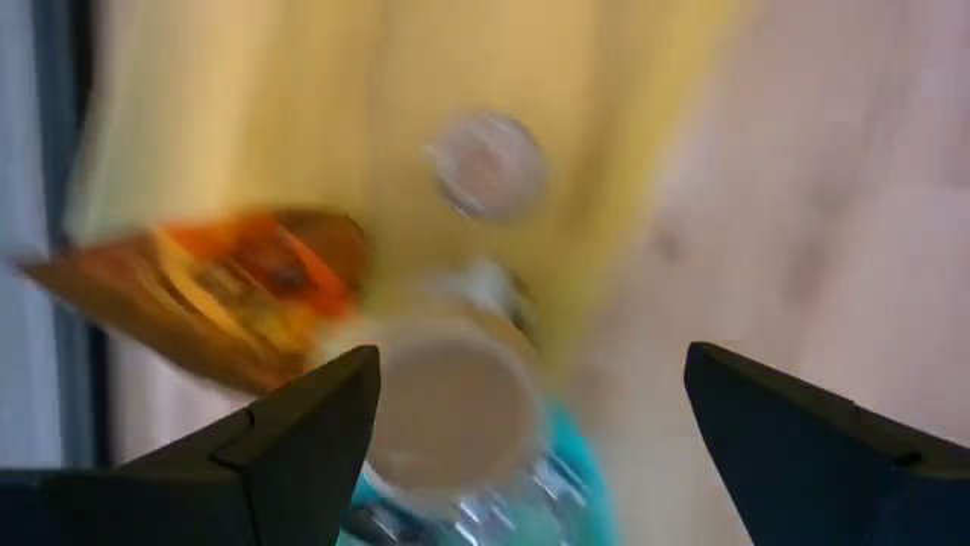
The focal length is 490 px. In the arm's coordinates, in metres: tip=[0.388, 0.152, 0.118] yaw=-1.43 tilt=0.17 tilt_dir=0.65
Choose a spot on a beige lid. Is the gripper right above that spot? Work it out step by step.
Beige lid: at (455, 410)
Going straight down, the gripper lands at: (533, 262)
Error right in the picture: about -0.021 m
Error up in the picture: about -0.020 m
Picture right, in the arm's axes = (cos(yaw), sin(yaw)) = (cos(-1.43), sin(-1.43)) = (0.140, -0.990)
Picture up, in the arm's axes = (-sin(yaw), cos(yaw)) = (0.990, 0.140)
Move = error right * picture right + error up * picture up = -0.021 * (0.140, -0.990) + (-0.020) * (0.990, 0.140) = (-0.023, 0.018) m
Goal = tip + move = (0.388, 0.152) + (-0.023, 0.018) = (0.365, 0.170) m
Length of the move = sqrt((-0.023)^2 + 0.018^2) = 0.029 m
Lined up (within 0.02 m)? 0.029 >= 0.02, so no
